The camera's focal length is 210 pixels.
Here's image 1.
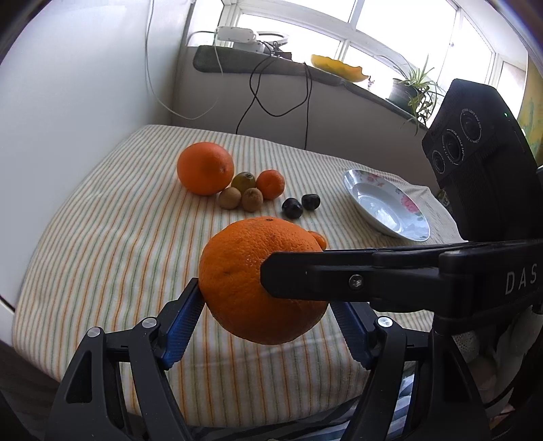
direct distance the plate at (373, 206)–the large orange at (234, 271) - 12.0 in.
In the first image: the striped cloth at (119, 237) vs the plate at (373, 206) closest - The striped cloth.
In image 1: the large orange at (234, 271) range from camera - 3.5 in.
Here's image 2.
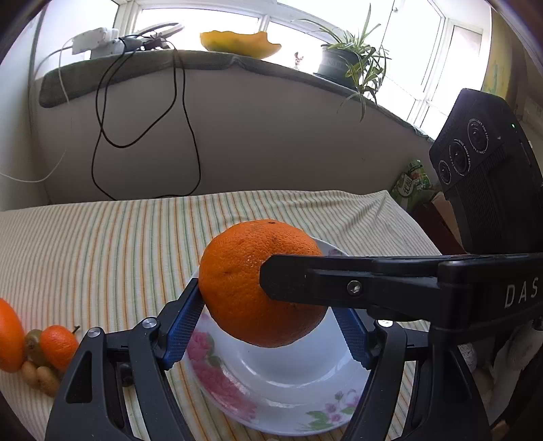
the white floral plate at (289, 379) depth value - 4.9 in.
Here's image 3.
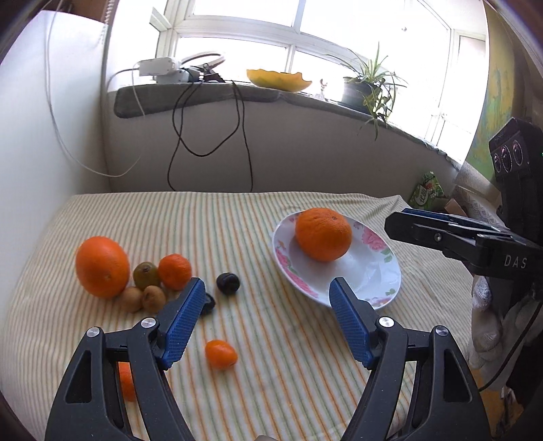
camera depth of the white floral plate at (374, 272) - 9.9 in.
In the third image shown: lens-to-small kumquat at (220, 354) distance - 5.5 in.
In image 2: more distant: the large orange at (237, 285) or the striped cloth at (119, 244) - The striped cloth.
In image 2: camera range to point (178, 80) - 11.1 in.
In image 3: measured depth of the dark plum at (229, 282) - 8.0 in.
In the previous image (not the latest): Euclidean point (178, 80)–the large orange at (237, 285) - 14.7 in.
